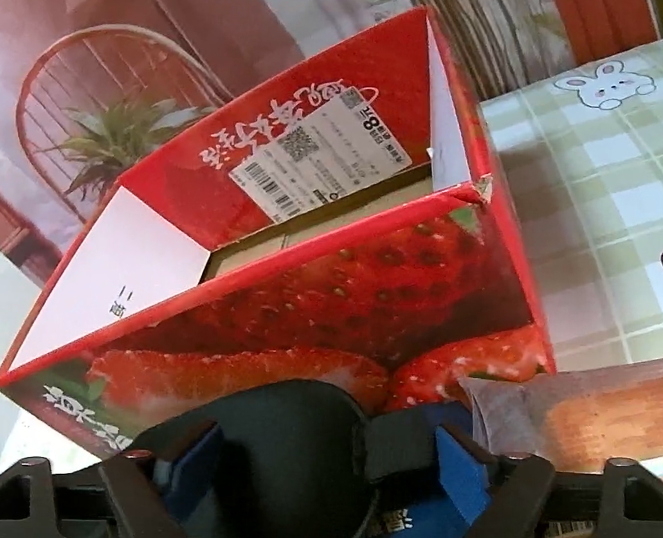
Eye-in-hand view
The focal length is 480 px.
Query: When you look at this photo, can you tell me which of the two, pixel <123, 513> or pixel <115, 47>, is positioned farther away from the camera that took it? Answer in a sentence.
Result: Comparing how far pixel <123, 513> and pixel <115, 47> are from the camera, the farther is pixel <115, 47>.
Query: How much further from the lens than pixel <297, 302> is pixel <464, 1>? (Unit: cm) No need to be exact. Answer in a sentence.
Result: Pixel <464, 1> sits deeper in the scene than pixel <297, 302>, by 28 cm.
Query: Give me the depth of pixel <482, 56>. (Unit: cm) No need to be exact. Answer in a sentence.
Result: The depth of pixel <482, 56> is 47 cm.
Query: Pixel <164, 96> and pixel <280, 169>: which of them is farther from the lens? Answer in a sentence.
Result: Of pixel <164, 96> and pixel <280, 169>, the more distant from the viewpoint is pixel <164, 96>.
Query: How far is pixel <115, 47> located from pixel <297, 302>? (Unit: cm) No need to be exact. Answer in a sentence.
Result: The direct distance between pixel <115, 47> and pixel <297, 302> works out to 56 cm.
